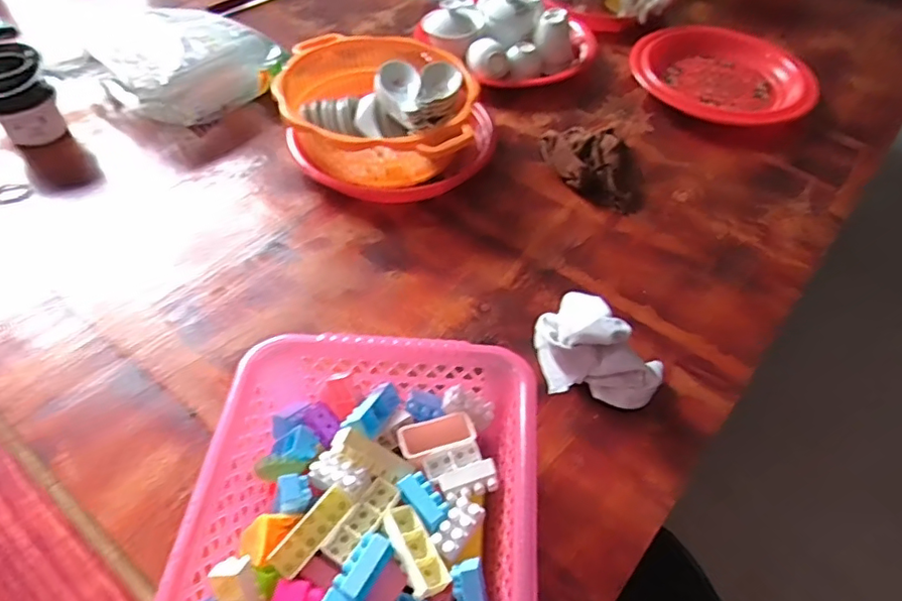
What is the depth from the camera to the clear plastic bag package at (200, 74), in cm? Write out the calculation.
Edge pixels: (93, 36), (264, 93)
Physical span across the line of sight ≈ 23.2 cm
Span in pixels = √((264 − 93)² + (93 − 36)²) = 180 px
Focal length ≈ 590 px
Depth = focal length × physical span / span in pixels = 590 × 23.2 / 180 = 76.0 cm
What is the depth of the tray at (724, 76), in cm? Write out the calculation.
Edge pixels: (630, 49), (817, 103)
Physical span across the line of sight ≈ 27.1 cm
Span in pixels = √((817 − 630)² + (103 − 49)²) = 195 px
Depth = focal length × physical span / span in pixels = 590 × 27.1 / 195 = 82.0 cm
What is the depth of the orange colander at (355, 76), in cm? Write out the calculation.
Edge pixels: (272, 95), (479, 95)
Physical span across the line of sight ≈ 24.3 cm
Span in pixels = 479 − 272 = 207 px
Depth = focal length × physical span / span in pixels = 590 × 24.3 / 207 = 69.3 cm
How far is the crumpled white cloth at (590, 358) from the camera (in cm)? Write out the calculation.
Edge pixels: (539, 364), (663, 364)
Physical span across the line of sight ≈ 10.8 cm
Span in pixels = 663 − 539 = 124 px
Depth = focal length × physical span / span in pixels = 590 × 10.8 / 124 = 51.4 cm
